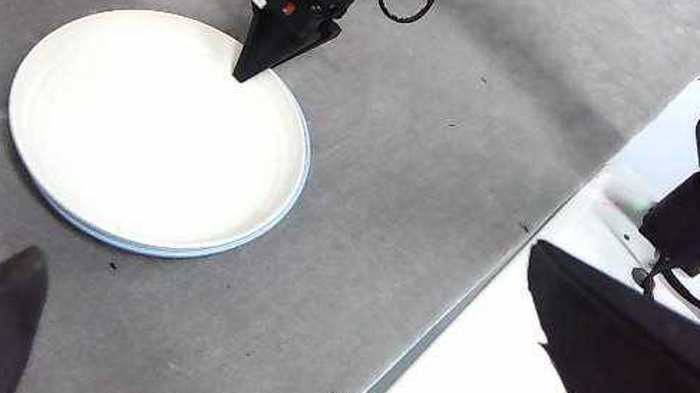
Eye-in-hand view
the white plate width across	0.21 m.
